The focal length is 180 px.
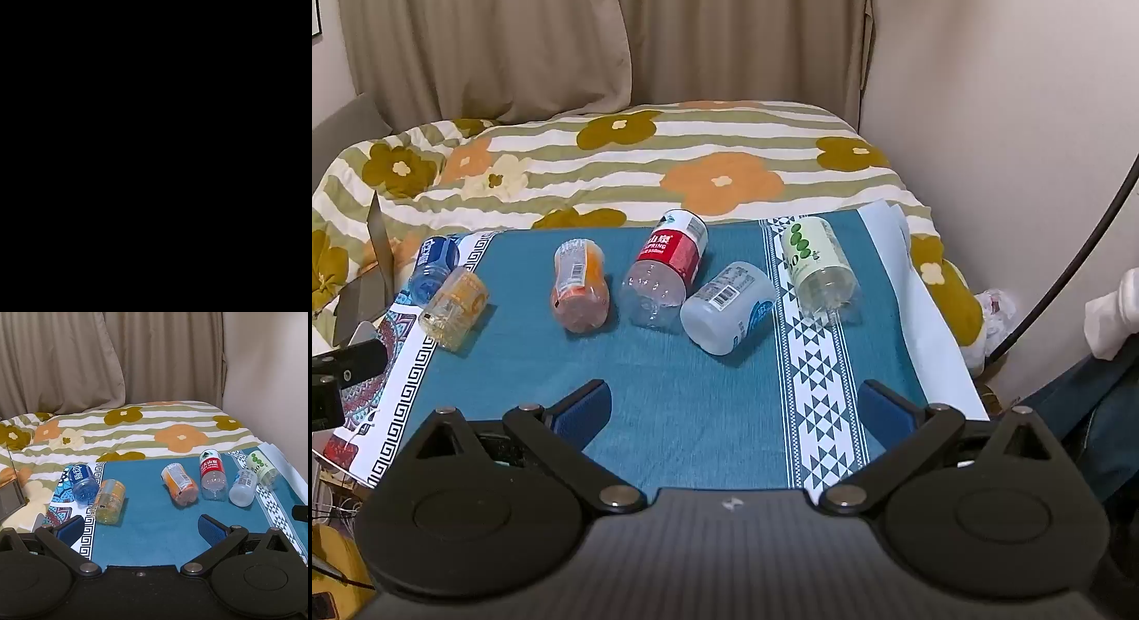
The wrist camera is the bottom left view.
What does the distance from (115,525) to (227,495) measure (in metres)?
0.264

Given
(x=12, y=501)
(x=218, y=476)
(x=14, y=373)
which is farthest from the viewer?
(x=14, y=373)

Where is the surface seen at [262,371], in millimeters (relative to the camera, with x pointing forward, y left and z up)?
(853, -701, 610)

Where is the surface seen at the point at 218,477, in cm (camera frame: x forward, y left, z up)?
(37.1, -14.3, -2.4)

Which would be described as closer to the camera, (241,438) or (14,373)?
(241,438)

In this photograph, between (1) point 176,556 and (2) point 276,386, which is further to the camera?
(2) point 276,386

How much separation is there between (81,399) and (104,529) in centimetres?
129.2

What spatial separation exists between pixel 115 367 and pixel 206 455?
105.0 cm

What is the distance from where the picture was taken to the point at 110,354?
1052 mm

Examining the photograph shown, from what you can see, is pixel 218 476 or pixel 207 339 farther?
pixel 207 339

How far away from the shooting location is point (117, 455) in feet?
2.771

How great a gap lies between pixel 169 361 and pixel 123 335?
427mm

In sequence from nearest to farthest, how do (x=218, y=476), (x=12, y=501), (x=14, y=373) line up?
(x=218, y=476) < (x=12, y=501) < (x=14, y=373)

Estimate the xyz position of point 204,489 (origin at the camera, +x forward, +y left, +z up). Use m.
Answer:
(0.384, -0.113, -0.052)

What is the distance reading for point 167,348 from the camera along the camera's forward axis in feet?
3.932

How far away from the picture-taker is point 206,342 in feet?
3.846

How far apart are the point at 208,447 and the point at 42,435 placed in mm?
1071

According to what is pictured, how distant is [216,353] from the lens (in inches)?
47.55

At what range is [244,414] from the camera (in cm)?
117.4

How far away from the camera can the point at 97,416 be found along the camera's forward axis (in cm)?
115.9

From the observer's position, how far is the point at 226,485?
1.237ft

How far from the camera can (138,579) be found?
5.1 centimetres

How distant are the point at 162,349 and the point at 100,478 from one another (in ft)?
4.042
